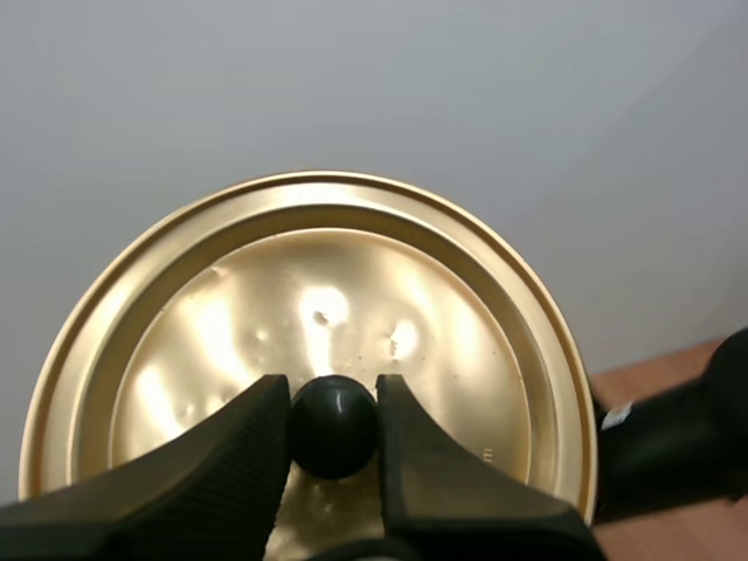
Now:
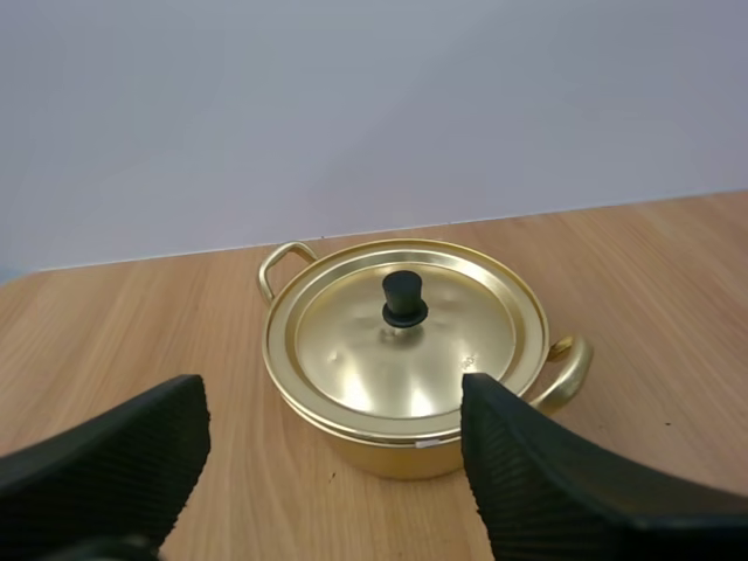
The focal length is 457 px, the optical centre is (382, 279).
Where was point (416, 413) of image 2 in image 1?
out of view
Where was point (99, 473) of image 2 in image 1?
on the gripper
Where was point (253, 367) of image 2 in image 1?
out of view
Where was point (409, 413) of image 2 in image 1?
out of view
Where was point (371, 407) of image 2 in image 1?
out of view
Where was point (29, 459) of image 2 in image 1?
on the gripper
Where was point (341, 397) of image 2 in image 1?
out of view
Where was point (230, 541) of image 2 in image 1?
out of view
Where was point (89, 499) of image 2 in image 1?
on the gripper
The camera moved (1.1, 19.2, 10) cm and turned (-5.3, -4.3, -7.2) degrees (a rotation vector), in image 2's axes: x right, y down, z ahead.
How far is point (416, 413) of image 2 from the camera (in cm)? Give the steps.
In image 1: out of view, so can't triangulate
Depth by eye ≈ 22.7 cm
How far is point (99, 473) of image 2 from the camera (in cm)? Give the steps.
In image 1: it moves with the camera, so can't triangulate
Depth by eye ≈ 7.8 cm
